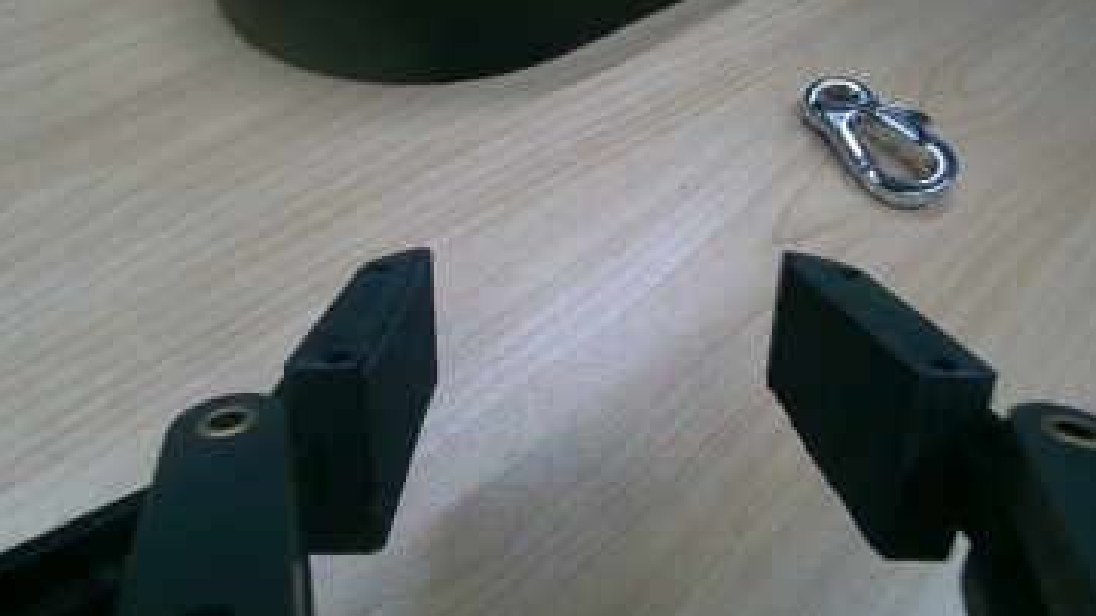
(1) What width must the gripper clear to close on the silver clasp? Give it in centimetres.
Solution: 2.3 centimeters
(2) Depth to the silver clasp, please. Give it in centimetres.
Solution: 18.6 centimeters
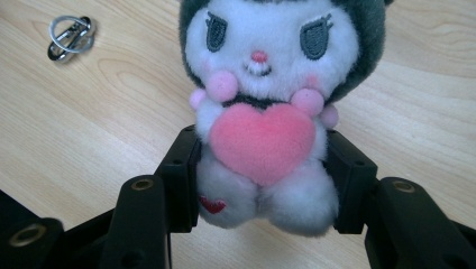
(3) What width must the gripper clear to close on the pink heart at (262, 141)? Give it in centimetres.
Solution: 2.8 centimeters
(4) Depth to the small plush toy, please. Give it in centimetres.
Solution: 6.8 centimeters
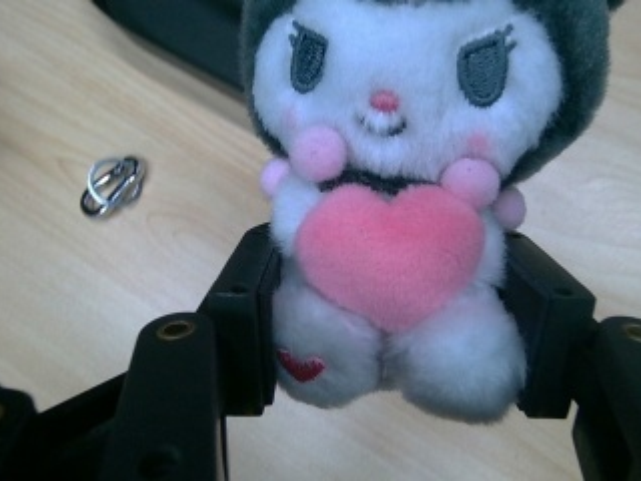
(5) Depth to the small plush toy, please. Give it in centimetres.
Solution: 7.0 centimeters
